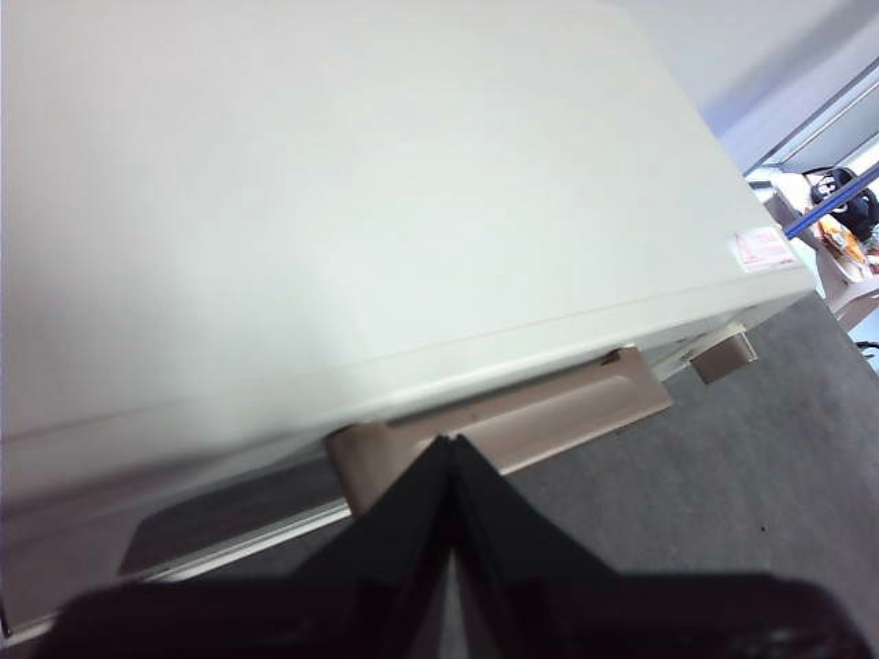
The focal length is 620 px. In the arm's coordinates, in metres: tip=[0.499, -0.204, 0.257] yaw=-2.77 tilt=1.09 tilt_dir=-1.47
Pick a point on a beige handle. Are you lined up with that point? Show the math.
Beige handle: pixel (522, 418)
Where the gripper would land if lowered straight down: (393, 532)
Gap right in the image: about 0.047 m
Gap up in the image: about 0.049 m
Image right, in the arm's axes = (cos(yaw), sin(yaw)) = (cos(-2.77), sin(-2.77)) = (-0.932, -0.363)
Image up, in the arm's axes = (-sin(yaw), cos(yaw)) = (0.363, -0.932)
Move = gap right * image right + gap up * image up = 0.047 * (-0.932, -0.363) + 0.049 * (0.363, -0.932) = (-0.026, -0.063) m
Goal = tip + move = (0.499, -0.204) + (-0.026, -0.063) = (0.473, -0.267) m
Distance to move = sqrt((-0.026)^2 + (-0.063)^2) = 0.068 m
Lined up (within 0.02 m)? 0.068 >= 0.02, so no
